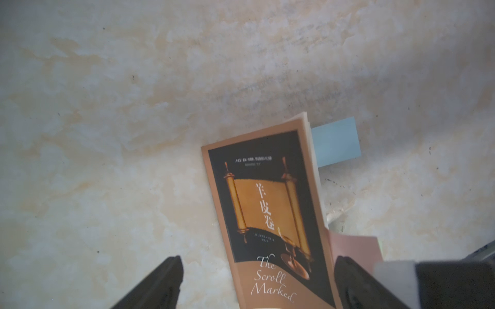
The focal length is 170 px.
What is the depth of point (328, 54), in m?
0.24
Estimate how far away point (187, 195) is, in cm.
21.7
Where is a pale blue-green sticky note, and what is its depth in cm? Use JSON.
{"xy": [336, 139], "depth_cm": 24.8}
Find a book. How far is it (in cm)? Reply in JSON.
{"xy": [262, 169], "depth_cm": 16.1}
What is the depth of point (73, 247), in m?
0.20
